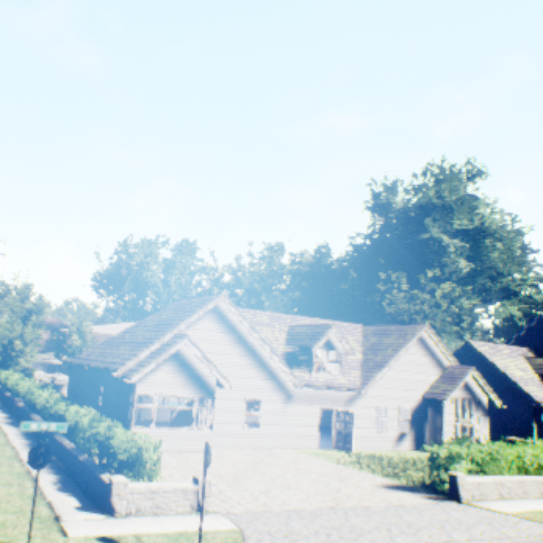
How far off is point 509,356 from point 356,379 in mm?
20603

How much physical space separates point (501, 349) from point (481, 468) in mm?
27259

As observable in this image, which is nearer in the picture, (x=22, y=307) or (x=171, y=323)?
(x=171, y=323)

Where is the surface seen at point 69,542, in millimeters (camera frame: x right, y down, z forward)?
(-4389, 5883, 10411)

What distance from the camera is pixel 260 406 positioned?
2729 cm

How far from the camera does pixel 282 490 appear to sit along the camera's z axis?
18223 mm

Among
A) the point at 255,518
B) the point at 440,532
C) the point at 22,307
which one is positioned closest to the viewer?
the point at 255,518

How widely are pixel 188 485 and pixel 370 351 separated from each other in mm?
22545

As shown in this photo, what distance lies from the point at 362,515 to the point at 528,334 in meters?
42.3

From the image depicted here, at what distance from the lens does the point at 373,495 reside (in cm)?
1933

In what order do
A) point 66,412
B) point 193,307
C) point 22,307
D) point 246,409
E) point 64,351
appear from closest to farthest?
point 66,412
point 193,307
point 246,409
point 64,351
point 22,307

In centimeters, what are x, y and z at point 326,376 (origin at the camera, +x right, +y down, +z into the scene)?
(289, 614, 3039)

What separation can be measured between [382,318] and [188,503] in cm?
6987

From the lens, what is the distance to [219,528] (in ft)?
42.1

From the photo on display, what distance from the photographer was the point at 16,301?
2866 inches

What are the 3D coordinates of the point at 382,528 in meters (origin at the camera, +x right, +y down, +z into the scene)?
(2.91, 7.15, 14.98)

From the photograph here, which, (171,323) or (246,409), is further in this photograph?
(246,409)

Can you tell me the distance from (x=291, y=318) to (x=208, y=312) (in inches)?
399

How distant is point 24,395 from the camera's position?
29491 millimetres

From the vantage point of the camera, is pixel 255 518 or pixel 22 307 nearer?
pixel 255 518

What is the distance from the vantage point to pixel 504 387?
43081 millimetres

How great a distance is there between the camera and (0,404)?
3232 centimetres

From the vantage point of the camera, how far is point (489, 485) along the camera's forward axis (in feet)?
68.7
